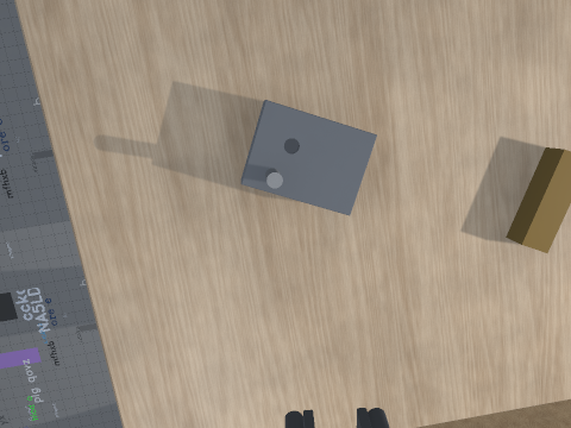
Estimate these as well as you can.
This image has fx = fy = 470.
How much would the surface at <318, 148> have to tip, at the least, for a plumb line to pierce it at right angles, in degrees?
0

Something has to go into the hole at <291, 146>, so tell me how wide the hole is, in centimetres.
1.0

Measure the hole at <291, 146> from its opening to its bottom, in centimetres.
0.8

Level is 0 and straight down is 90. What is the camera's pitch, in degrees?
77

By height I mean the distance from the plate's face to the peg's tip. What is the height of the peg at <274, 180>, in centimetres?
2.4

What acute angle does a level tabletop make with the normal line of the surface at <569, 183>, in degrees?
90

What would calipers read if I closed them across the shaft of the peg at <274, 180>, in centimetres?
1.0

